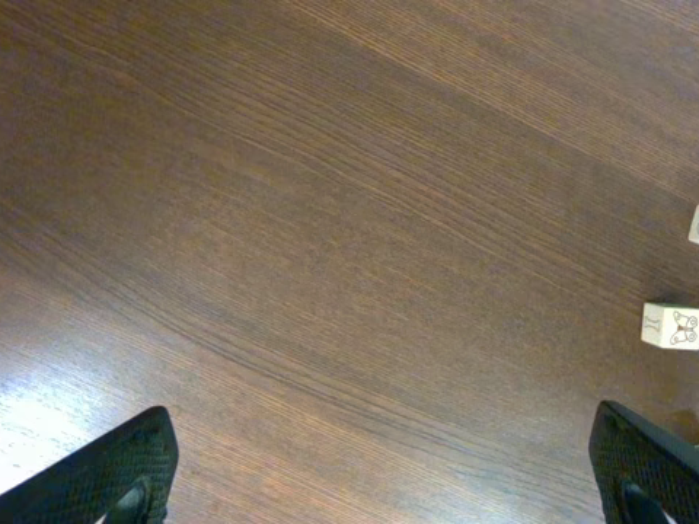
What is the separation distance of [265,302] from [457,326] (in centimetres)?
15.3

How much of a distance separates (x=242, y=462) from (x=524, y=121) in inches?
13.82

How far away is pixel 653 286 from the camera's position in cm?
35.6

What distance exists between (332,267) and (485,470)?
0.672 ft

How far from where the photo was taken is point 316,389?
378 millimetres

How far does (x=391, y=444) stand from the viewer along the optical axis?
1.233ft

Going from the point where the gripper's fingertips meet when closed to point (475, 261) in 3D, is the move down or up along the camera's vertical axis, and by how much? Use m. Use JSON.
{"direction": "up", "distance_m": 0.035}

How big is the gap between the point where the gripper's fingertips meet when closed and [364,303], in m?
0.279

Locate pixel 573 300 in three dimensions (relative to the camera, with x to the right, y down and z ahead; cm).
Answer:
(17.7, 3.1, 36.1)

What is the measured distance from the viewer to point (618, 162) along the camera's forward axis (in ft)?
1.164

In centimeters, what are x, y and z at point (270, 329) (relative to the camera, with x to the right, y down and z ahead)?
(-6.2, 5.3, 37.9)

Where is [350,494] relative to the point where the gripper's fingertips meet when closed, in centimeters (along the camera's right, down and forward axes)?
(-0.6, 15.3, 28.5)

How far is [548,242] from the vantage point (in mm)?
361

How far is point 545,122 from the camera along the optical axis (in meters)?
0.358

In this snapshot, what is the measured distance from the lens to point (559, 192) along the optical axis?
35.9cm

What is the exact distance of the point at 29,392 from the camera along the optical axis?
0.395 metres

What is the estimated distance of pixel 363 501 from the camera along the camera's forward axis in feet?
1.244

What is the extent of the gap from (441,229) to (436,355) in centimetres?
10.0

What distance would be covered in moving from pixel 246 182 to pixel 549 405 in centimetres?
29.8

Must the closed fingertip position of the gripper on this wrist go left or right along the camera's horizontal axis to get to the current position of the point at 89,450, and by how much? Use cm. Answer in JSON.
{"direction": "left", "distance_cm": 4.7}

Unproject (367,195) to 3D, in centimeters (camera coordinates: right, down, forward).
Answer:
(1.5, -5.2, 37.1)

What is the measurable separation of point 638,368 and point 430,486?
0.192 m
